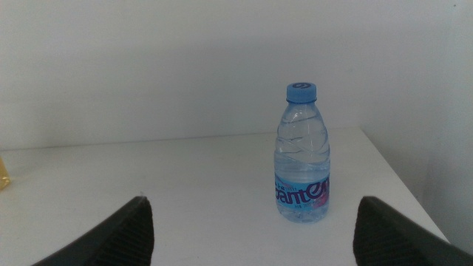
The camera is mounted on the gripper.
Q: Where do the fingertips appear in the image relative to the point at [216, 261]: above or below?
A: Above.
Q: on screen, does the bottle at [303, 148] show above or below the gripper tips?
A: Above.
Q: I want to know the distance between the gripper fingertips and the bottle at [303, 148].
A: Around 25.8 centimetres.
